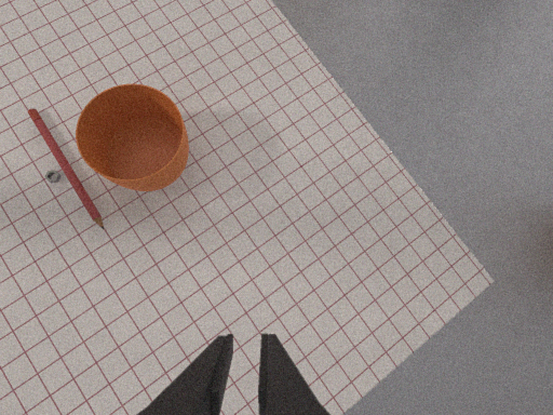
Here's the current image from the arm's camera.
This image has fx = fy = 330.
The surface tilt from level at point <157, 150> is 0°.
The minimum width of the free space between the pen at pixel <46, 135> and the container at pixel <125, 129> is 2.5 centimeters.
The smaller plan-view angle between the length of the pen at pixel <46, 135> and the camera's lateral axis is 56°.
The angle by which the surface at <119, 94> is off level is 89°.
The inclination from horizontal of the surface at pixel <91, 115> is 89°.
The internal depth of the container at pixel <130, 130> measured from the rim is 4.5 centimeters.
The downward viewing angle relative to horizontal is 77°.
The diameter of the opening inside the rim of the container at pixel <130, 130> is 7.7 centimeters.
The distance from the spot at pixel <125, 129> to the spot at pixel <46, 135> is 6.5 centimeters.
